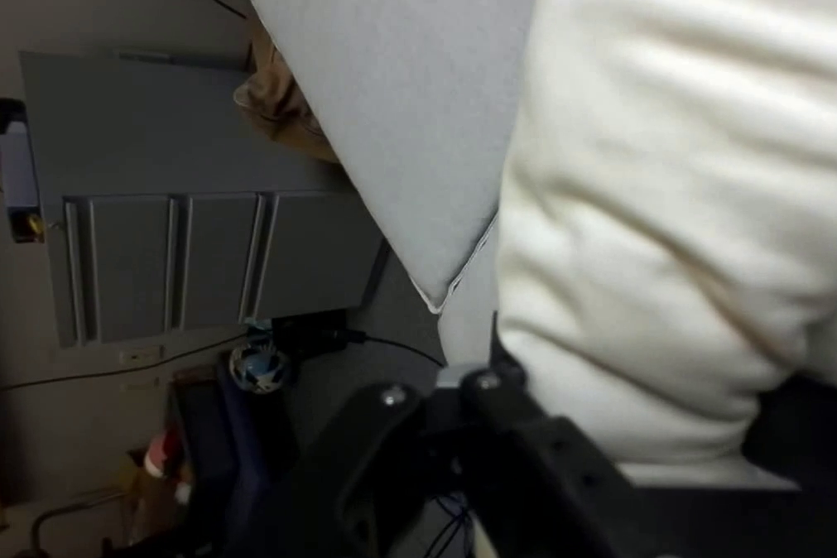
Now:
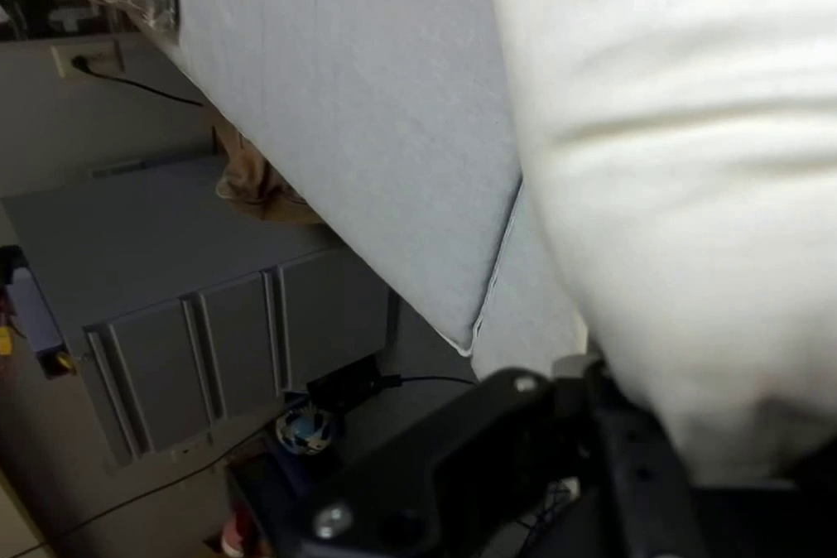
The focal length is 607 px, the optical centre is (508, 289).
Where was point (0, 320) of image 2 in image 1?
out of view
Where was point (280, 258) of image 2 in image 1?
[280, 186]
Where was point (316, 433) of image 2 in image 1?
[268, 374]
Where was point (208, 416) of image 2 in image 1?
[164, 323]
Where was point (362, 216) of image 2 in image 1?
[369, 147]
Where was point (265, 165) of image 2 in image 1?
[290, 83]
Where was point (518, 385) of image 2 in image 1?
on the gripper
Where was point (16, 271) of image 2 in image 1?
[13, 123]
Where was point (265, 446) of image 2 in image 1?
[214, 374]
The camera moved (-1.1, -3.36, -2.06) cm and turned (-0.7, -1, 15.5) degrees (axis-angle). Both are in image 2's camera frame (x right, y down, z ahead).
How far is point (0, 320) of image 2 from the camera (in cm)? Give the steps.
Match in image 1: out of view, so can't triangulate
Depth: about 118.7 cm
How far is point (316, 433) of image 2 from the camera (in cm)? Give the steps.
Match in image 1: (268, 374)
Lens distortion: small
Without the rotation = (268, 374) rotated by (0.7, 1, -15.5) degrees = (311, 425)
Parallax in y = 425 - 433 = -8 px, too small to triangulate
Depth: about 215.2 cm
